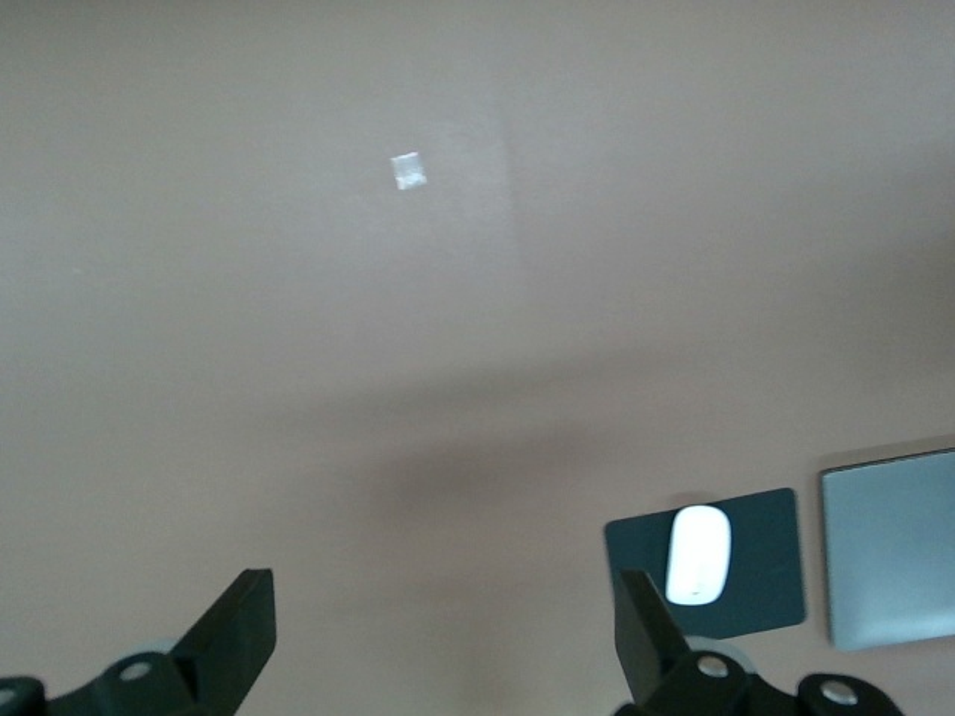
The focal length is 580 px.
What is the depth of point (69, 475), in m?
0.579
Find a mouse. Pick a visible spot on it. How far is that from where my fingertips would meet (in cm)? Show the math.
Where the fingertips would meet: at (445, 583), depth ≈ 16.4 cm
Mouse: at (697, 552), depth ≈ 59.4 cm
Forward = object depth - fingertip depth = 59.4 - 16.4 = 43.0 cm
Right of the fingertips ≈ 23.3 cm
Down from the fingertips ≈ 13.2 cm
Total distance = sqrt(forward^2 + right^2 + down^2) = sqrt(43.0^2 + 23.3^2 + 13.2^2) = 50.7 cm
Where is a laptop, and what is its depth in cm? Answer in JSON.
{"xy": [894, 543], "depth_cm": 61.3}
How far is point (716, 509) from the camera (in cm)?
60.2
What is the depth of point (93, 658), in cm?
61.8
